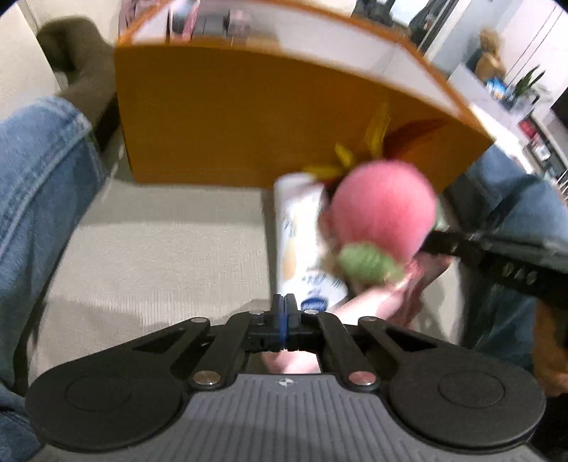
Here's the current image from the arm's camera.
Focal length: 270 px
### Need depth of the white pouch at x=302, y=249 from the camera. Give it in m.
roughly 0.176 m

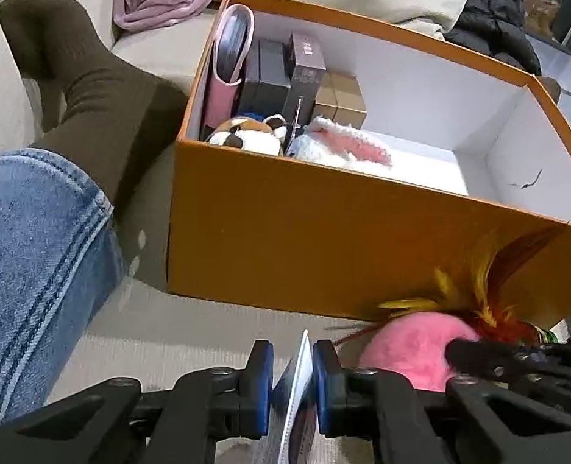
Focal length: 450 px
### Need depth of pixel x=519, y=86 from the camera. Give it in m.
roughly 0.378 m

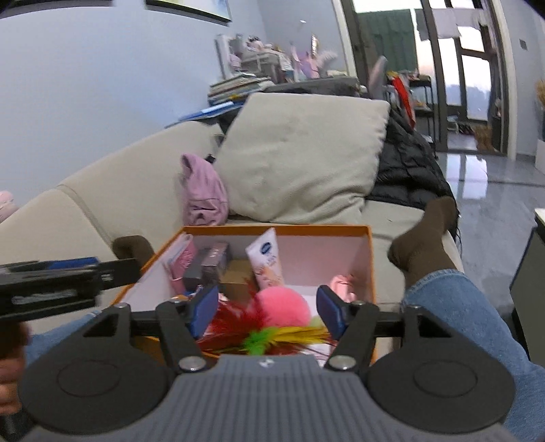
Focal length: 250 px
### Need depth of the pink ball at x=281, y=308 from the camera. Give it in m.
roughly 0.292 m

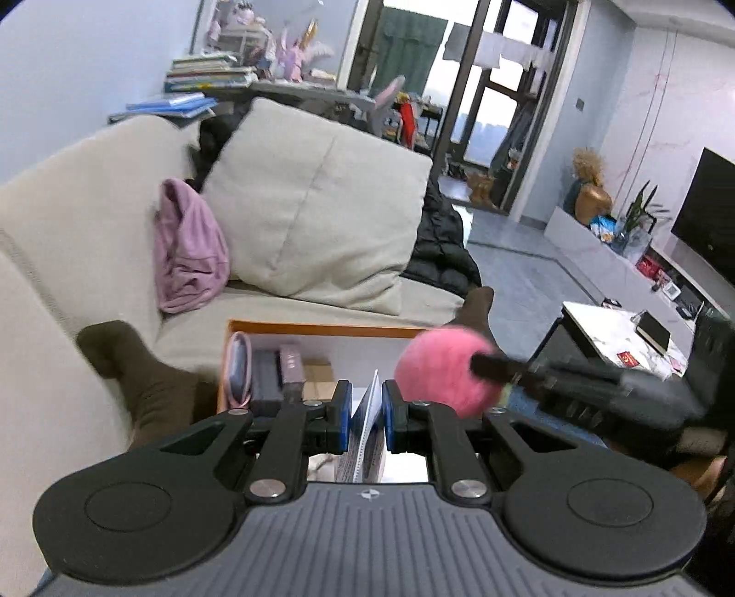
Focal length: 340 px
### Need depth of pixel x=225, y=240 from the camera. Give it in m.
roughly 0.532 m

